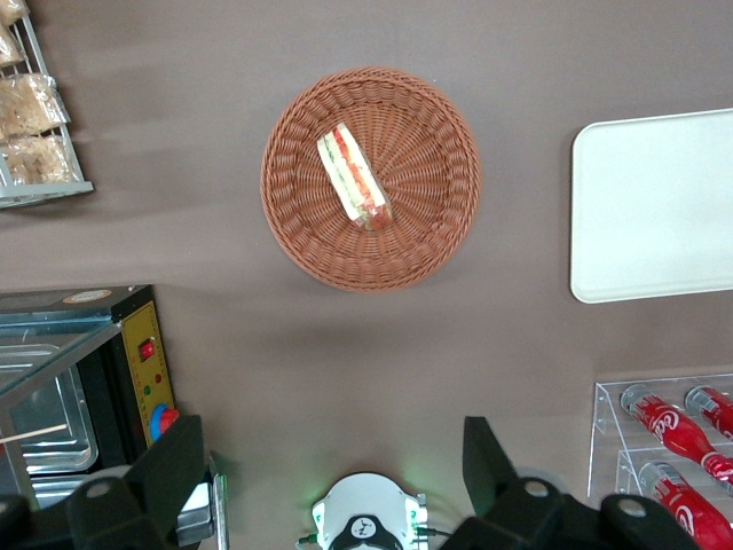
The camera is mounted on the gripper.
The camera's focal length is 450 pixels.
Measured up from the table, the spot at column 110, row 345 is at 13.2 centimetres.
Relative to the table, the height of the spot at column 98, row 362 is 13.7 centimetres.
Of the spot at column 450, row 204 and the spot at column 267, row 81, the spot at column 267, row 81 is lower.
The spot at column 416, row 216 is 1.5 centimetres above the table.
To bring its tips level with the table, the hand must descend 51.5 centimetres.
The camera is 65.9 centimetres above the table.
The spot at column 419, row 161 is 1.6 centimetres above the table.
